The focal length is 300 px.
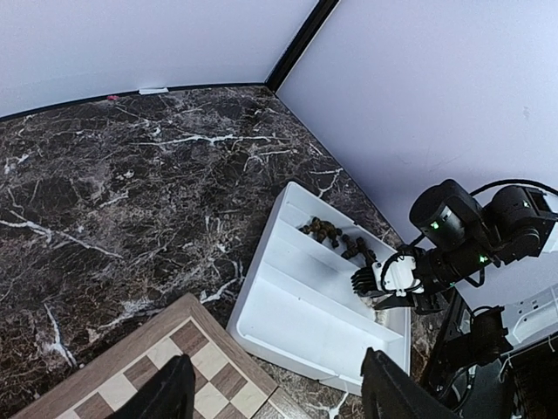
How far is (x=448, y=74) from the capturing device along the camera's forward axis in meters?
0.512

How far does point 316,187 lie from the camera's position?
22.76 inches

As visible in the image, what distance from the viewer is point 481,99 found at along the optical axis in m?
0.484

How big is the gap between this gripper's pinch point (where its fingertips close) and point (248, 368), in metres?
0.227

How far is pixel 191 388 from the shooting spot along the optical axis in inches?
3.54

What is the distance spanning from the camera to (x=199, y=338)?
0.928 feet

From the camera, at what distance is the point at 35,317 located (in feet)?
0.734

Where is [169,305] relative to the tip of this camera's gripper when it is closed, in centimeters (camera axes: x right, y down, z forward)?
(-10.8, 4.4, 19.7)

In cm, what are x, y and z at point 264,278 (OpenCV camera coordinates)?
(-0.9, 8.8, 38.8)

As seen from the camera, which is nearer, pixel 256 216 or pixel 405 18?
pixel 256 216

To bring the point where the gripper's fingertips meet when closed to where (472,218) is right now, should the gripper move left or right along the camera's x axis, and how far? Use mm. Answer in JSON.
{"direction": "right", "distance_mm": 222}

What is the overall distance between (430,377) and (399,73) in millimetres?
622

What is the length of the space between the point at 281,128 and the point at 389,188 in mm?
298

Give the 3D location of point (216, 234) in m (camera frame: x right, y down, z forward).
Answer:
(-0.074, 0.032, 0.400)

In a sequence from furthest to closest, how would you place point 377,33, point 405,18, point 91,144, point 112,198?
point 377,33
point 405,18
point 91,144
point 112,198

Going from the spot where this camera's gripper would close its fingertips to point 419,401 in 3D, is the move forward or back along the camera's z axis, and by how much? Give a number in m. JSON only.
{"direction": "back", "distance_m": 0.035}

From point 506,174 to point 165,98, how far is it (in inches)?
27.95

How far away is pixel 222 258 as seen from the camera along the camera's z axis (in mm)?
383

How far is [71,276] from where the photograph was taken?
269mm

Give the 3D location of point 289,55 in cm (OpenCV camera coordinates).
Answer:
(4.9, -41.1, 72.0)

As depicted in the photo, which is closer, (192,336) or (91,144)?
(192,336)

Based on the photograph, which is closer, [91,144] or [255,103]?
[91,144]

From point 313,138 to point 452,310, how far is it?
52.4cm

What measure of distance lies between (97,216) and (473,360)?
643 mm

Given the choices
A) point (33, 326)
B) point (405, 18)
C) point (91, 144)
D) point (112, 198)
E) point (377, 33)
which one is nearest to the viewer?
point (33, 326)

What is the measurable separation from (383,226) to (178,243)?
1.461 feet

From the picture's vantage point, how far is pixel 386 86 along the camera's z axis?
0.613m
